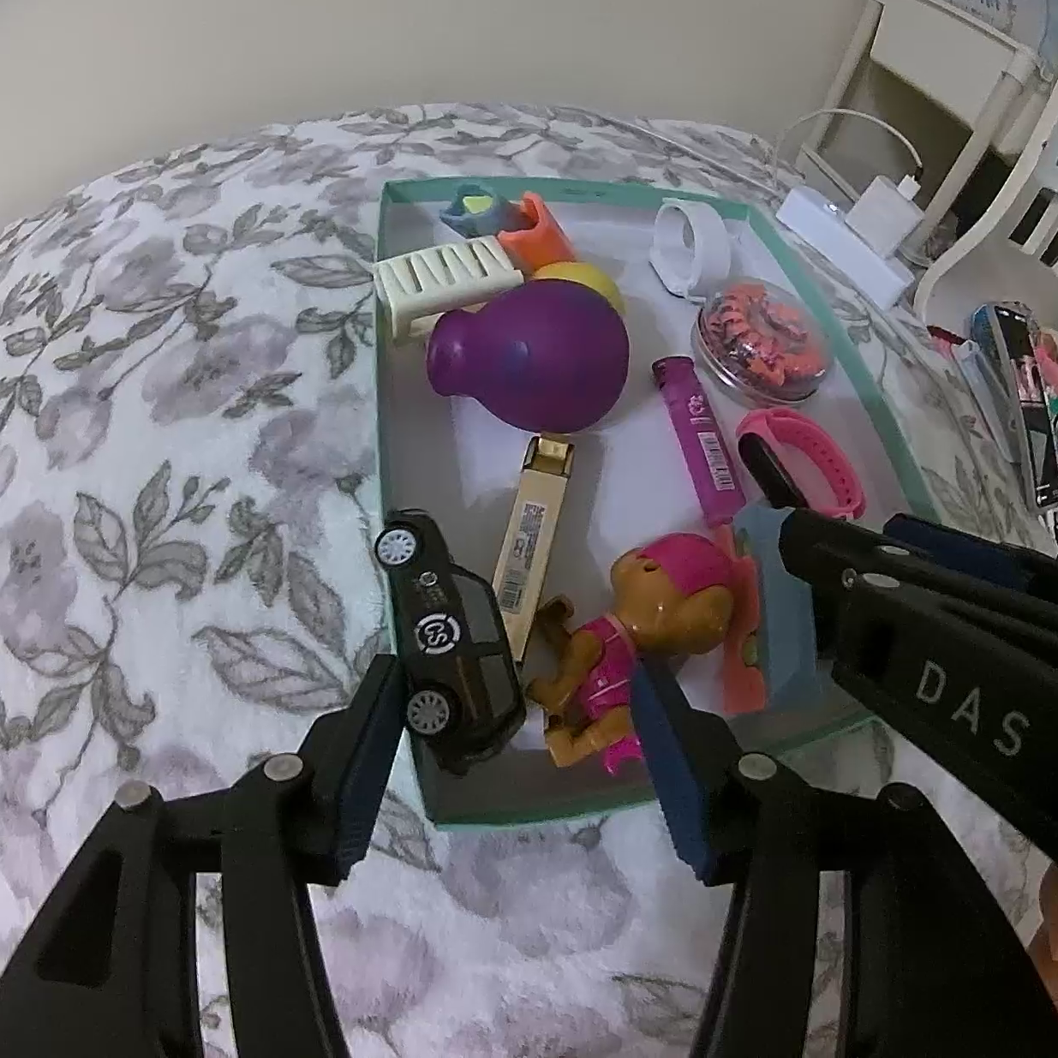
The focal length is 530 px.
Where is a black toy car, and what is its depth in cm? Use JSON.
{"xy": [467, 708], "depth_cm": 11.0}
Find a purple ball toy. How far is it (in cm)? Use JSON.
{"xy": [543, 355], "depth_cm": 16.5}
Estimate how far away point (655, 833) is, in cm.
15.2
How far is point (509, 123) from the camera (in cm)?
33.3
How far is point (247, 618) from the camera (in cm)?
16.7
